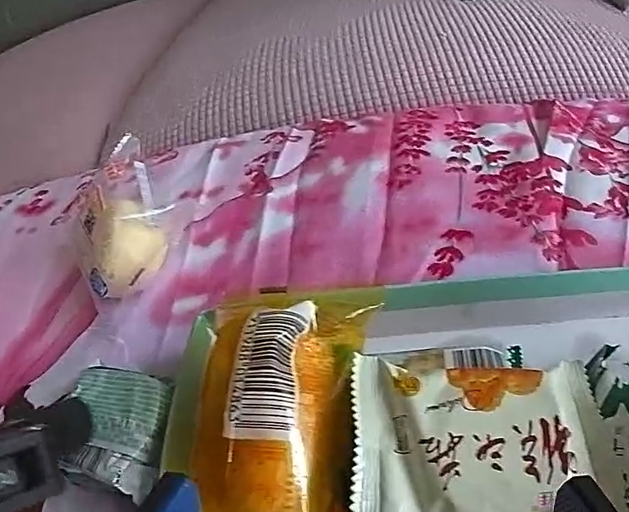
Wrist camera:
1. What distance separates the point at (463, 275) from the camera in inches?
9.5 in
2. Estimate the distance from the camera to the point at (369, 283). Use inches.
9.8 in
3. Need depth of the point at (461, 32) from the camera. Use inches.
15.7 in
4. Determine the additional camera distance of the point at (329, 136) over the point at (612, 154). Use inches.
2.6 in
